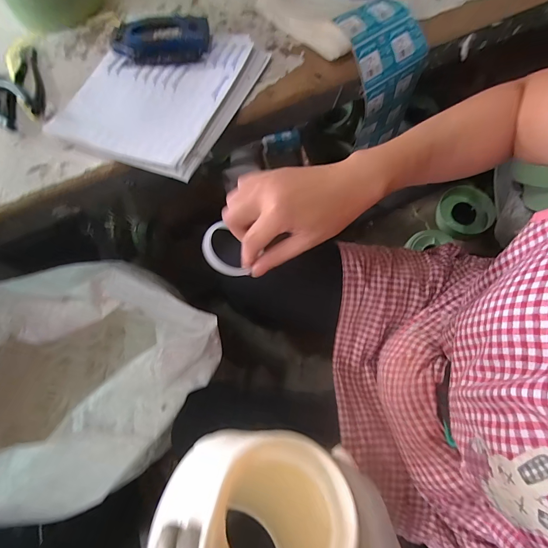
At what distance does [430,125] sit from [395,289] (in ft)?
0.696

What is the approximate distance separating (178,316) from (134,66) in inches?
14.13

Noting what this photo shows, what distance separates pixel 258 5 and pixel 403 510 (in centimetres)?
72.7

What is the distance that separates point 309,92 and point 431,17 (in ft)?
0.737

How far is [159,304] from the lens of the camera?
47.3 centimetres

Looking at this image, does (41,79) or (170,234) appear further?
(170,234)

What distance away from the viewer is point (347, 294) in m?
0.444

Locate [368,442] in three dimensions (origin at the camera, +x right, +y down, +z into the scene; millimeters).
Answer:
(117, 209, 401)

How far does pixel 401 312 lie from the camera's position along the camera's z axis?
1.492 feet

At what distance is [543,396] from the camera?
0.620 ft

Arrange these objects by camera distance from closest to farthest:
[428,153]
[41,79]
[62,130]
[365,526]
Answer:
[365,526]
[428,153]
[62,130]
[41,79]

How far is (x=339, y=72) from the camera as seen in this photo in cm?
44.6

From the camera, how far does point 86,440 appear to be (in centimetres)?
37.6

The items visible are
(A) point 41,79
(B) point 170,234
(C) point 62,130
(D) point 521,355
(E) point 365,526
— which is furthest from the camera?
(B) point 170,234

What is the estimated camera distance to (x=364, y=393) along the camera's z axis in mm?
458

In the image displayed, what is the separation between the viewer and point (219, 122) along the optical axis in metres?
0.416

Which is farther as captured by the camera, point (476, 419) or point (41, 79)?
point (41, 79)

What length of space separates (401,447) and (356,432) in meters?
0.054

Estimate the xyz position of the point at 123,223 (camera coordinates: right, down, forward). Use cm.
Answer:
(-53.4, -18.1, 114.8)

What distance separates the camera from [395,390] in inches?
15.28

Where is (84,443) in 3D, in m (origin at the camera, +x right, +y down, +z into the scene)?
(-0.218, 0.196, 0.373)

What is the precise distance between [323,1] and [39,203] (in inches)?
20.03

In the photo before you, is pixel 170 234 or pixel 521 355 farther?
pixel 170 234
